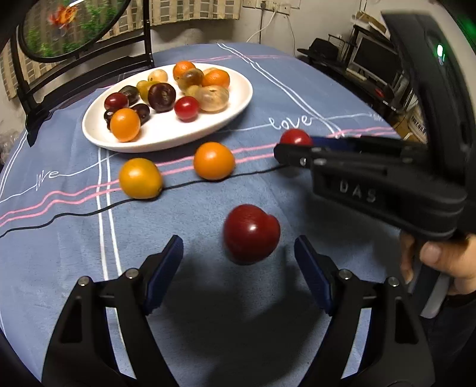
When the white plate at pixel x=164, y=132 is the comparison point, does the blue cloth at pixel x=228, y=324 sit closer to the camera or farther from it? closer
Is the 6.7 cm opening of the gripper too small for the orange-yellow fruit at pixel x=214, y=161? no
Depth from the camera, the blue cloth at pixel x=228, y=324 as reference: is the dark purple fruit at pixel x=162, y=94 farther or closer? farther
With the wrist camera held in place, toward which side should the white plate at pixel x=164, y=132 be moved to centre it horizontally in the image? right
How should the blue cloth at pixel x=228, y=324 be displaced, using the camera's left/right, up/down and forward/back directions, so that it sits where the orange-yellow fruit at pixel x=214, y=161 is? left 1.4 cm; up 12.1 cm; forward 5.3 cm
In which direction, left or right, would the dark purple fruit at pixel x=162, y=94 need to slide to be horizontally centred in this wrist-camera image? right
To get the dark purple fruit at pixel x=162, y=94 to the blue cloth at pixel x=228, y=324, which way does it have to go in the frame: down or up? down
Picture-wise, does getting the blue cloth at pixel x=228, y=324 to the white plate at pixel x=164, y=132 require moving it down or up? up
